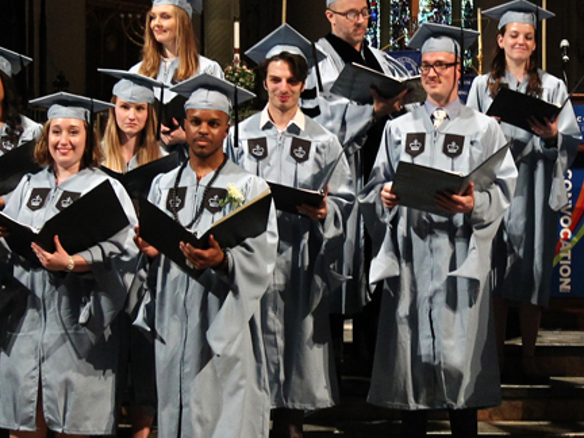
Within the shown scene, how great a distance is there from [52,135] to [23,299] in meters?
0.69

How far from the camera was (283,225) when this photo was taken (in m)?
6.70

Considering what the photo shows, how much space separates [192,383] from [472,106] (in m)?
2.08

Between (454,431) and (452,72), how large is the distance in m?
1.61

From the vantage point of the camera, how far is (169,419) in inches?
233

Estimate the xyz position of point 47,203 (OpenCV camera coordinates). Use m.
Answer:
(-1.01, -0.06, 6.24)

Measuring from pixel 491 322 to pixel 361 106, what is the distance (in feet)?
4.63

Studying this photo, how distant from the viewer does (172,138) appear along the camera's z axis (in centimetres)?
717

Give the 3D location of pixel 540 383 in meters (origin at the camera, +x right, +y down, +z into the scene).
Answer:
(1.27, 0.84, 7.47)

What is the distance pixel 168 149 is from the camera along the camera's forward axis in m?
7.09

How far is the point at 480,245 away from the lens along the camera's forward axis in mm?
6366

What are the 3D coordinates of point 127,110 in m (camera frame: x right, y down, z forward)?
(-0.71, -0.48, 6.54)

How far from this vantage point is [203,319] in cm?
592

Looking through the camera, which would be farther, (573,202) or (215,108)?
(573,202)

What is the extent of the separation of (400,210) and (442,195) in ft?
1.45

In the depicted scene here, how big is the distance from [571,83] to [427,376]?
71.8 feet

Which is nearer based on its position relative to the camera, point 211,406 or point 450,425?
point 211,406

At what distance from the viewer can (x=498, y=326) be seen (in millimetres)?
7835

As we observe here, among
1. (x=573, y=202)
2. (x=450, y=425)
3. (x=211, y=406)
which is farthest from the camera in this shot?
(x=573, y=202)

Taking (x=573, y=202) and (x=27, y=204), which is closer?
(x=27, y=204)

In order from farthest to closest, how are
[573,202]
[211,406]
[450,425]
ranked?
[573,202]
[450,425]
[211,406]

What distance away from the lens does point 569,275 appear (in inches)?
335

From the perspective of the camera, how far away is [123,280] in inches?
243
